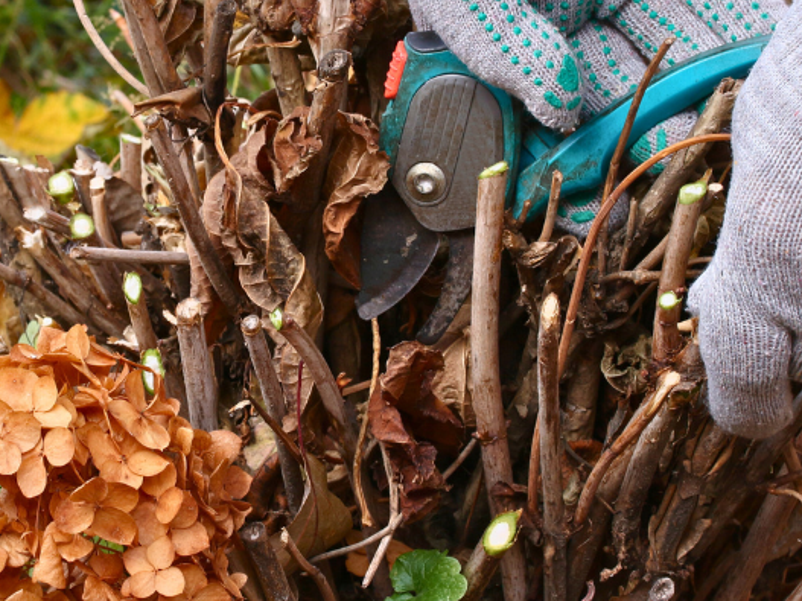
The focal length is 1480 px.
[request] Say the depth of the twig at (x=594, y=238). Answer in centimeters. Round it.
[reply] 52
